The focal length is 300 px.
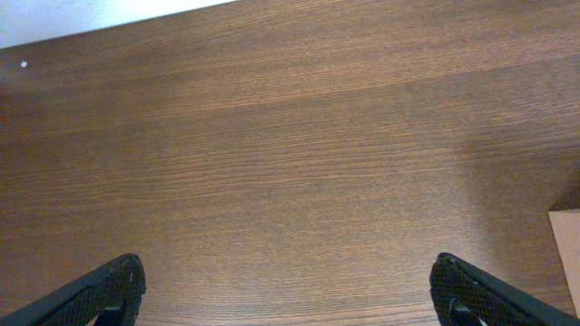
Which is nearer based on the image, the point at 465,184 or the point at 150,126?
the point at 465,184

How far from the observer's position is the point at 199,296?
34.1cm

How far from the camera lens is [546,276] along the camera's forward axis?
0.291 m

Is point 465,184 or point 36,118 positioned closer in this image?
point 465,184

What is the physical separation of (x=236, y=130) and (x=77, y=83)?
25.1 centimetres

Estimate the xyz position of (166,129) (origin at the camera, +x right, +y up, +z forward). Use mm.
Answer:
(-161, 45, 380)

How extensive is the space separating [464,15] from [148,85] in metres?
0.405

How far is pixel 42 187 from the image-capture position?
0.396m

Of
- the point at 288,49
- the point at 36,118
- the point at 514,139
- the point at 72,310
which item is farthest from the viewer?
the point at 36,118

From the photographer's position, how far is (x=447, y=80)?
0.334 m

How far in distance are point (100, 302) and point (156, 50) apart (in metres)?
0.401

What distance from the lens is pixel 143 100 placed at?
15.40 inches

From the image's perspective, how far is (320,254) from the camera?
32.8 cm

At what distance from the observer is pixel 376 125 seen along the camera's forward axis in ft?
1.112

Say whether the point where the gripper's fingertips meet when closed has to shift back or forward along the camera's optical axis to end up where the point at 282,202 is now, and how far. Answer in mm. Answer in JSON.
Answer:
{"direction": "forward", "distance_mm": 248}

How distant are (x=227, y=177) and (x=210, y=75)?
13.7 cm

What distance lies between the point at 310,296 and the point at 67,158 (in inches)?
14.47

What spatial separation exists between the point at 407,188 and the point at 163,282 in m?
0.305

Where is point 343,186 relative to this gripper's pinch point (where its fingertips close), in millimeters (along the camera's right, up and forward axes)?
(60, 8, 240)

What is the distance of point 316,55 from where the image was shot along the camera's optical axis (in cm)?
36.3

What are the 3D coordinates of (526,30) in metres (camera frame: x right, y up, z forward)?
(0.266, 0.151, 0.329)

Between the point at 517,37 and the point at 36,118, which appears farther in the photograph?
the point at 36,118

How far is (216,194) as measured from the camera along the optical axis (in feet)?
1.170

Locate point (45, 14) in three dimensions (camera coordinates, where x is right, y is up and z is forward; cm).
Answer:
(-32.3, 19.8, 38.5)

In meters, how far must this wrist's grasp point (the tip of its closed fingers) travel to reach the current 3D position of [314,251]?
0.244

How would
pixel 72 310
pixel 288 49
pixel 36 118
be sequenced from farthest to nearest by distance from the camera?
1. pixel 36 118
2. pixel 288 49
3. pixel 72 310

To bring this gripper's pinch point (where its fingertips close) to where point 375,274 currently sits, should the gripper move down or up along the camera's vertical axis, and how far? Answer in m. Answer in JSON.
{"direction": "down", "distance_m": 0.086}
